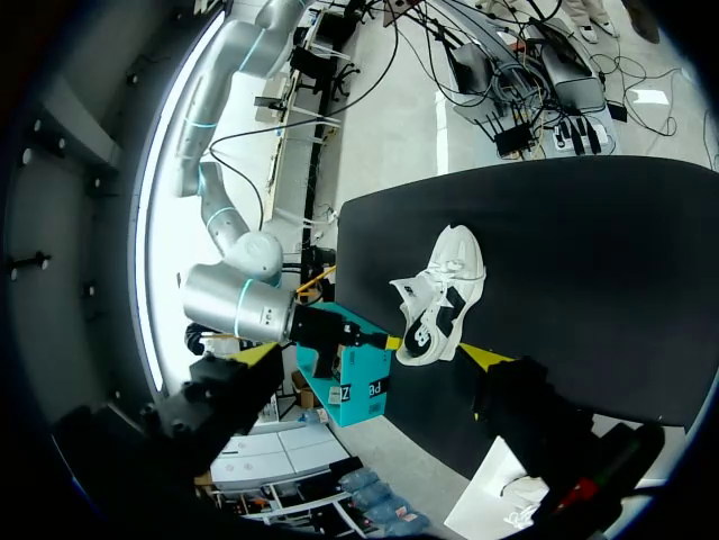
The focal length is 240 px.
Compute the depth of the spot at pixel x=452, y=191 in camera coordinates. Use m. Digits only. 0.47
depth from camera for the shoe at x=449, y=271
Use m. Digits only. 0.40
Which one's nearer, the spot at pixel x=184, y=206 or the spot at pixel x=493, y=410? spot at pixel x=493, y=410
Which of the spot at pixel x=345, y=95 and the spot at pixel x=301, y=322 is at the front, depth-wise? spot at pixel x=301, y=322
what depth is the spot at pixel x=219, y=352 at
Use m. Digits only. 2.60
Need depth of the spot at pixel x=244, y=181 from the camera. Use m. Digits only. 2.84
